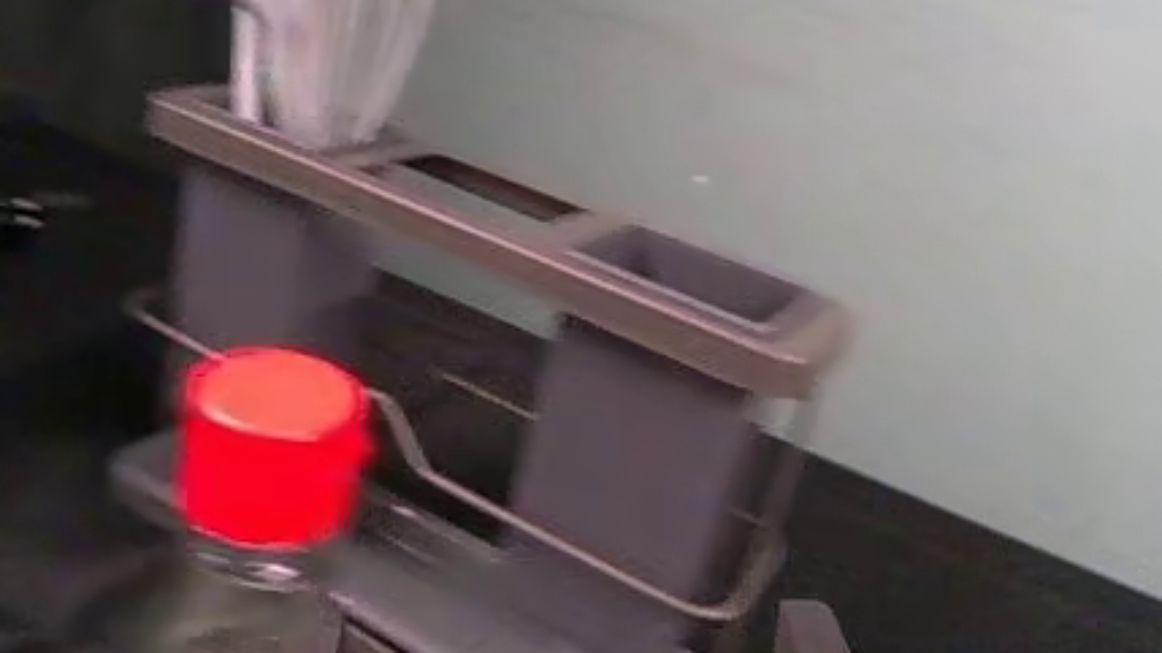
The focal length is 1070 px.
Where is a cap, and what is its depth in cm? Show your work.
Position in the image: (277, 421)
Endpoints: (274, 348), (274, 545)
Size in the image = 545 − 348 = 197 px
Physical size ≈ 3.3 cm
Distance = focal length × physical size / size in the image = 1070 × 3.3 / 197 = 17.9 cm
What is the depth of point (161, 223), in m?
0.681
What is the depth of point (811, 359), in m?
0.268
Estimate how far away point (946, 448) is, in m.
0.829
